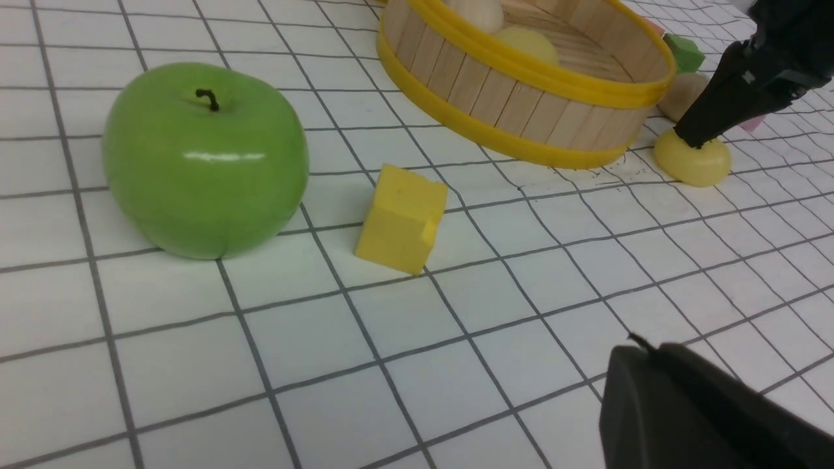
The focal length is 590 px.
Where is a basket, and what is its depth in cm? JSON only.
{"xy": [557, 116], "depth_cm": 36.8}
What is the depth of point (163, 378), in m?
0.212
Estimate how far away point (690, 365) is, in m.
0.104
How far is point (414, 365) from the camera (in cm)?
25.1
